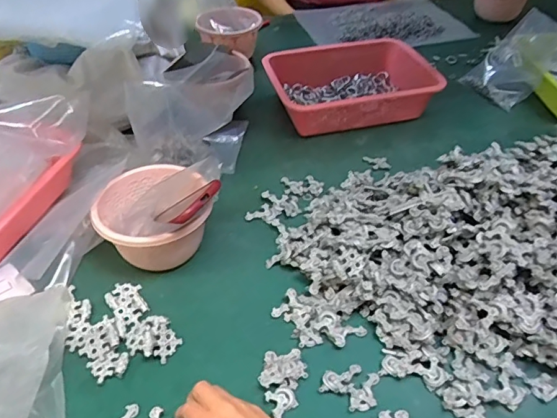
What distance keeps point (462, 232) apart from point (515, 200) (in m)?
0.069

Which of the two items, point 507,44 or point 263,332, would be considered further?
point 507,44

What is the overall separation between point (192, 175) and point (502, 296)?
0.407 m

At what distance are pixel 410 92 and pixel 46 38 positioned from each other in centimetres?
64.1

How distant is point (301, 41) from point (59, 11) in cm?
64.4

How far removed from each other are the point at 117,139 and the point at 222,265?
0.323 metres

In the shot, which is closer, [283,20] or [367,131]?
[367,131]

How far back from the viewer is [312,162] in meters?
0.827

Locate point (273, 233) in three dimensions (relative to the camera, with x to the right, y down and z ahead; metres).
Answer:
(-0.008, 0.035, 0.686)

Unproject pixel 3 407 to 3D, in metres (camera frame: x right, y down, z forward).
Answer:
(-0.186, 0.134, 0.323)

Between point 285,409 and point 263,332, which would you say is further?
point 263,332

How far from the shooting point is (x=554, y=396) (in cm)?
49.1

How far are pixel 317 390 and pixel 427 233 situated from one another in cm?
21.7

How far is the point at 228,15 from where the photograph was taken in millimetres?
1126

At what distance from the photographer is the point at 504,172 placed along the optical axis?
1.838ft

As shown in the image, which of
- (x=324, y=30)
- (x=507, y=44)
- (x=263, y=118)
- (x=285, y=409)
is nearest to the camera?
(x=285, y=409)

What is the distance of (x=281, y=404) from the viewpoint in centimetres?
48.7

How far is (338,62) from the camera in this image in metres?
1.005

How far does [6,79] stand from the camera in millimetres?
817

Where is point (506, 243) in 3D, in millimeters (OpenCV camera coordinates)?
(251, 38, 526)

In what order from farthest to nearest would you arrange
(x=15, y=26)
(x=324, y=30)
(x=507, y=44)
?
(x=324, y=30) > (x=507, y=44) > (x=15, y=26)

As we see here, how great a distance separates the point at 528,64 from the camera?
100.3cm

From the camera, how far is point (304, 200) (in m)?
0.741
